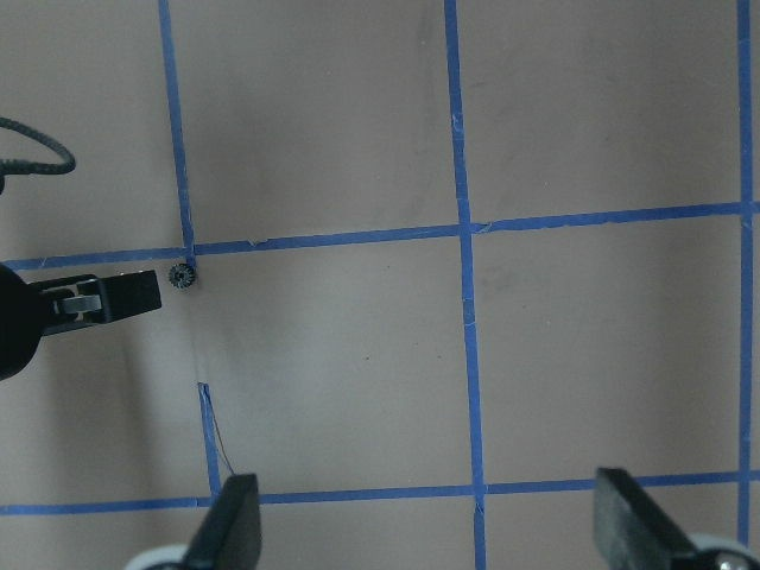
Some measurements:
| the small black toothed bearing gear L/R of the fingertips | left |
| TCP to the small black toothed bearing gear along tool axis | 340 mm |
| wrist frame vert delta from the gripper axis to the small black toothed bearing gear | up: 28 mm |
